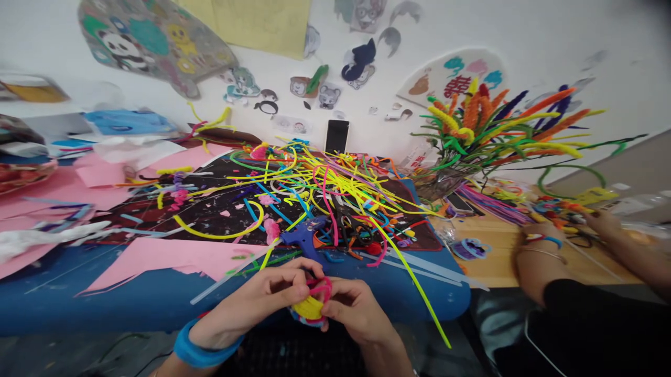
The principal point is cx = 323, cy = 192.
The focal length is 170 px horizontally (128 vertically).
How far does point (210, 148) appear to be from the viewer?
478 mm

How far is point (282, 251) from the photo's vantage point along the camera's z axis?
289 mm

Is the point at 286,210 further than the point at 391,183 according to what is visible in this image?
No

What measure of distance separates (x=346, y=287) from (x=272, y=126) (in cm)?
61.8

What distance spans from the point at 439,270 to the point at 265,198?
402 millimetres

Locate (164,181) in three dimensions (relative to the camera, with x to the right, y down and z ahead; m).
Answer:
(-0.333, -0.031, 0.348)

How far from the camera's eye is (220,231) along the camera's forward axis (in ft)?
0.977

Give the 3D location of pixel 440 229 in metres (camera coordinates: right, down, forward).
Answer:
(0.336, 0.139, 0.475)

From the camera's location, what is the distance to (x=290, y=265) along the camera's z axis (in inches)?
8.78

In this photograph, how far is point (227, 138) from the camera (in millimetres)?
567

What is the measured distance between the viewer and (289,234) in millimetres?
290

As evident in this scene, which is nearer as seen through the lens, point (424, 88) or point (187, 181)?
point (187, 181)

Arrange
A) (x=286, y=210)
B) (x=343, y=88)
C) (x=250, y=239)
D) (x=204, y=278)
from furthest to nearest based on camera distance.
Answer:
(x=343, y=88) → (x=286, y=210) → (x=250, y=239) → (x=204, y=278)

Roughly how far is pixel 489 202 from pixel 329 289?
2.481 ft

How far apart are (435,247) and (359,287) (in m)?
0.260

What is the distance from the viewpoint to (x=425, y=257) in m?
0.341

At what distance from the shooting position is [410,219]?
1.384 feet

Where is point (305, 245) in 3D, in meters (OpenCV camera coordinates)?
(-0.031, 0.119, 0.283)

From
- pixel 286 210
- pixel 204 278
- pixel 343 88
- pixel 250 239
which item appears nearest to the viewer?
pixel 204 278

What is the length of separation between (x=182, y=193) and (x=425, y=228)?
0.549 metres

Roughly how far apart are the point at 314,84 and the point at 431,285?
666mm

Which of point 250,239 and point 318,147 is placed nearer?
point 250,239

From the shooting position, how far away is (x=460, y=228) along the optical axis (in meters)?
0.501
